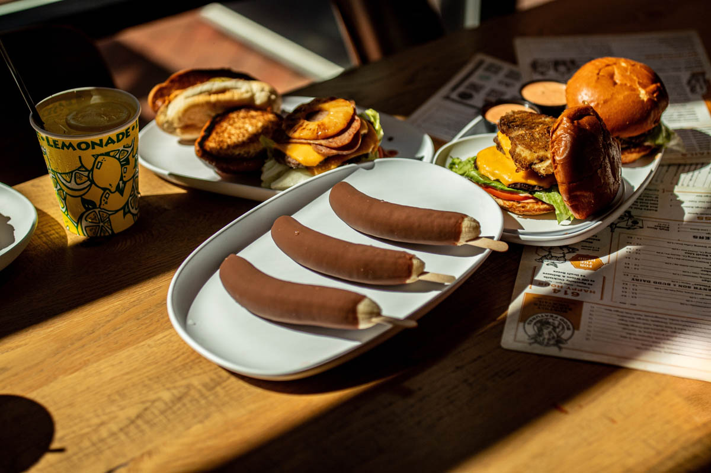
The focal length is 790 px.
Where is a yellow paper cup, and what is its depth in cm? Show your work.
Position in the image: (92, 157)
Edges: (81, 88), (103, 235)
Apparent size = √((103 − 81)² + (235 − 88)²) = 149 px
Actual size ≈ 14.6 cm
Depth = focal length × actual size / apparent size = 790 × 14.6 / 149 = 77.4 cm
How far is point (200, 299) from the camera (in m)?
0.703
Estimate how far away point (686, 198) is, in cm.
84.6
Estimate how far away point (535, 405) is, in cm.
63.6
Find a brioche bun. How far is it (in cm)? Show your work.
Position in the image: (584, 160)
Edges: (576, 106), (593, 213)
Apparent size = √((593 − 576)² + (213 − 106)²) = 108 px
Actual size ≈ 10.2 cm
Depth = focal length × actual size / apparent size = 790 × 10.2 / 108 = 74.6 cm
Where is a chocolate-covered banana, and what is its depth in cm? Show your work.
Position in the image: (298, 300)
Edges: (220, 278), (413, 326)
Apparent size = √((413 − 220)² + (326 − 278)²) = 199 px
Actual size ≈ 16.1 cm
Depth = focal length × actual size / apparent size = 790 × 16.1 / 199 = 63.9 cm
